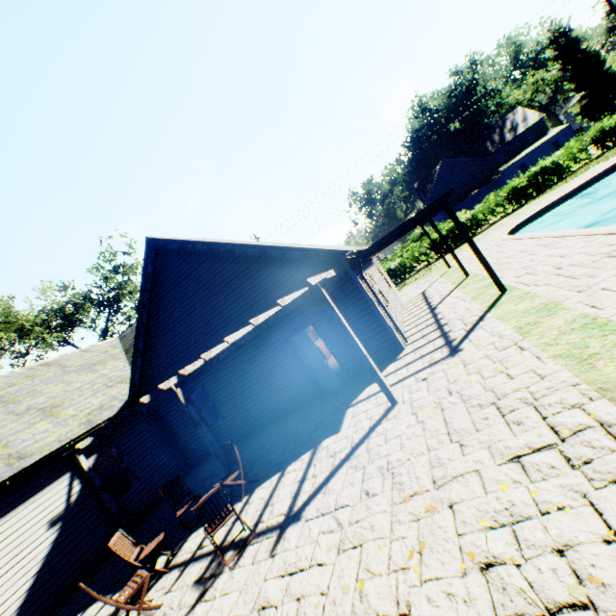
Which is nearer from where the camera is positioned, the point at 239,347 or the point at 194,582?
the point at 194,582

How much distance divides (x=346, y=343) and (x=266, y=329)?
2.75 m

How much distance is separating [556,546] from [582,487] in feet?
2.03

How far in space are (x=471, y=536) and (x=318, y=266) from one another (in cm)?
764

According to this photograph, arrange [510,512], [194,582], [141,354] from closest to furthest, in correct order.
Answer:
[510,512]
[194,582]
[141,354]

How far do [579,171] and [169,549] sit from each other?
2809 cm

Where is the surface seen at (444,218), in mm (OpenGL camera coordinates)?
(25440, 16810, -57531)

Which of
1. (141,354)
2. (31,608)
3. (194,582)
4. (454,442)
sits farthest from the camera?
(141,354)

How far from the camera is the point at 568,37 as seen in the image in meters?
40.6

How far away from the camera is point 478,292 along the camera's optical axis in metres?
10.1

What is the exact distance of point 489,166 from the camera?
54.1m

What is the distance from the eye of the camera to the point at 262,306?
10.4 metres

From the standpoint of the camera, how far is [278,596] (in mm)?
3768

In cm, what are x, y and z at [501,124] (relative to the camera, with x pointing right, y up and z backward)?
(3497, 3306, -5553)

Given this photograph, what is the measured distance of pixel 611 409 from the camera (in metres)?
3.28

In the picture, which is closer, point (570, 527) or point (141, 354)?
point (570, 527)

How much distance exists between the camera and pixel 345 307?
965cm

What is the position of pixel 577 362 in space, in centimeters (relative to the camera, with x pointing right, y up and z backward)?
(373, -75, -425)

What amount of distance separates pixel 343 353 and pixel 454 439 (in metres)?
5.69

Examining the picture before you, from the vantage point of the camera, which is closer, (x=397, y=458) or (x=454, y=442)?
(x=454, y=442)

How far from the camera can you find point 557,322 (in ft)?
18.0

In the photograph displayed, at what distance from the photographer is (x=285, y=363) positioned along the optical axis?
34.8 feet

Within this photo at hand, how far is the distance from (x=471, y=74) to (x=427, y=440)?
267 ft
